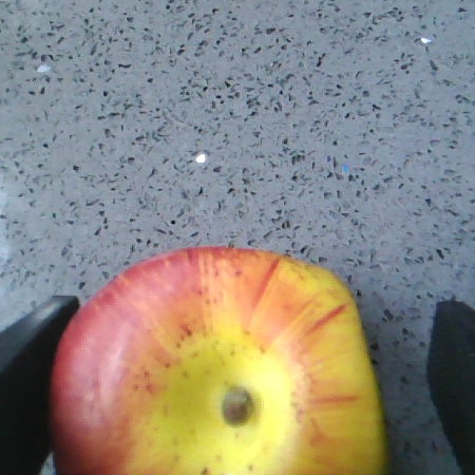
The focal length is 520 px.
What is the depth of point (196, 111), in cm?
18.1
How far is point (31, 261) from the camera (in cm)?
16.4
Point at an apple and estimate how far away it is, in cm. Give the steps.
Location: (217, 360)
Edge pixels: (55, 361), (369, 361)
Apparent span = 369 - 55 = 314 px
Real span ≈ 6.0 cm
Depth = focal length · real span / apparent span = 520 · 6.0 / 314 = 9.9 cm
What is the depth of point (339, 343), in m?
0.10
